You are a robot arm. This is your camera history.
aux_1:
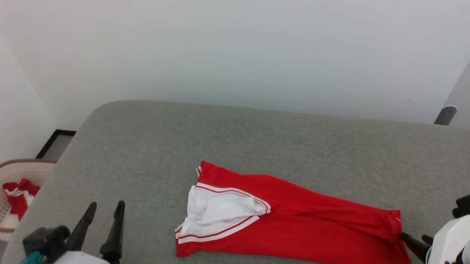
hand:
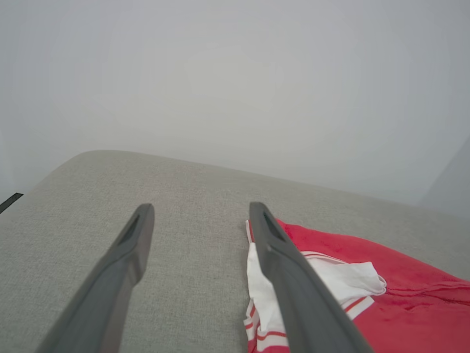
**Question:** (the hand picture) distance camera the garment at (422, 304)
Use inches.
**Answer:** 12.0 inches.

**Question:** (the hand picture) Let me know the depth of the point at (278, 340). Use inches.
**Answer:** 9.0 inches.

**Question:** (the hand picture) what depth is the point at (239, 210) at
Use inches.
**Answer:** 14.5 inches.

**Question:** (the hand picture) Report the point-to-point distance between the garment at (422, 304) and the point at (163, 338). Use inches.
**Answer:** 11.8 inches.

